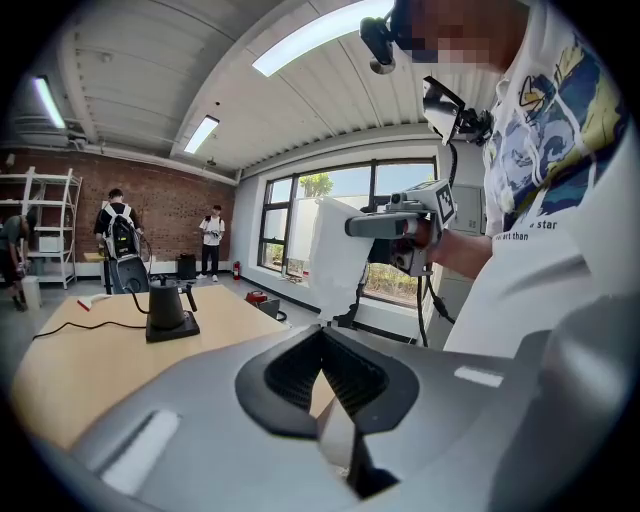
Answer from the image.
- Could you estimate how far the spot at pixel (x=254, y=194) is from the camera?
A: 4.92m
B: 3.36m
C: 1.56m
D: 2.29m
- B
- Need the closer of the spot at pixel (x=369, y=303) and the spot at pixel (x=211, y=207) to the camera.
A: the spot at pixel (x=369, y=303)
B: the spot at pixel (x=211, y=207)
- A
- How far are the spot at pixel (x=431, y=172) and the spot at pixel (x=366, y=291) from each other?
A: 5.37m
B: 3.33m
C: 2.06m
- C
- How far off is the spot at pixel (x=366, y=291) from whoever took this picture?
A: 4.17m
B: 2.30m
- B
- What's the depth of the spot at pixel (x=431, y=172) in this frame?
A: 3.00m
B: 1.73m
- B
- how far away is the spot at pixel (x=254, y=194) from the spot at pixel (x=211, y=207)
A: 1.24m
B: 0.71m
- A
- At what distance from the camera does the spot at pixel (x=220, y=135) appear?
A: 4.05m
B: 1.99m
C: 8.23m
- B
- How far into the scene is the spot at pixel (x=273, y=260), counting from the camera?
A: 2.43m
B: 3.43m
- B
